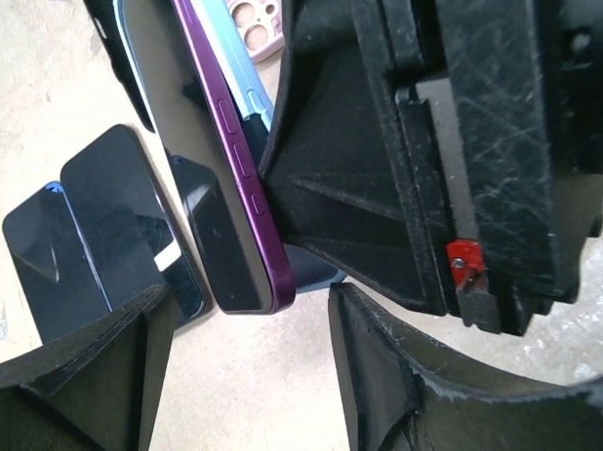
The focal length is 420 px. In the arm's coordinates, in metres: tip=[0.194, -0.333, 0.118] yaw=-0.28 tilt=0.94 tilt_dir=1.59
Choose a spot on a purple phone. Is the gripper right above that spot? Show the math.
Purple phone: pixel (170, 58)
Where the gripper would land: (253, 291)
Offset right in the picture: about -0.024 m
Offset up in the picture: about 0.079 m
Picture right, in the arm's axes = (cos(yaw), sin(yaw)) = (cos(-0.28), sin(-0.28)) = (0.961, -0.276)
Picture up, in the arm's axes = (-sin(yaw), cos(yaw)) = (0.276, 0.961)
Move = offset right * picture right + offset up * picture up = -0.024 * (0.961, -0.276) + 0.079 * (0.276, 0.961) = (-0.001, 0.083) m
New position = tip + move = (0.194, -0.333) + (-0.001, 0.083) = (0.193, -0.250) m
Length of the move = sqrt((-0.001)^2 + 0.083^2) = 0.083 m
Lined up (within 0.02 m)? 0.083 >= 0.02, so no
